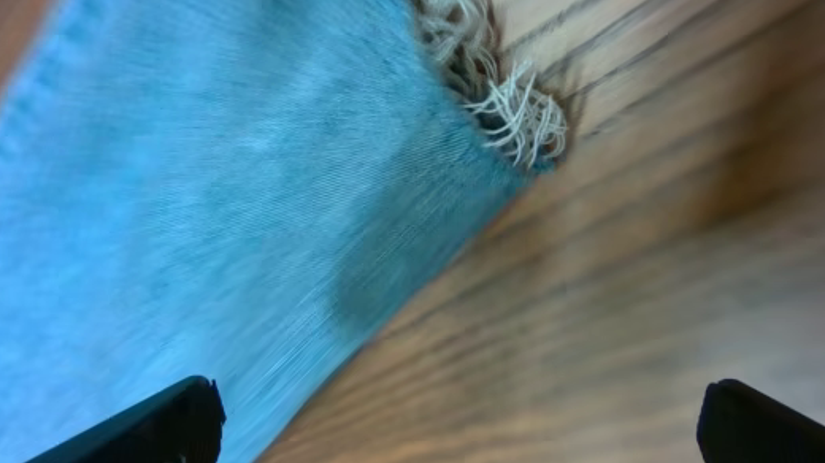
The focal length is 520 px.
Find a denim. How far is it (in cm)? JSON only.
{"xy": [237, 176], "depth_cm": 16.7}
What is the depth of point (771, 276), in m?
0.124
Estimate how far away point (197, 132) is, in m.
0.167
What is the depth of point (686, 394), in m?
0.141
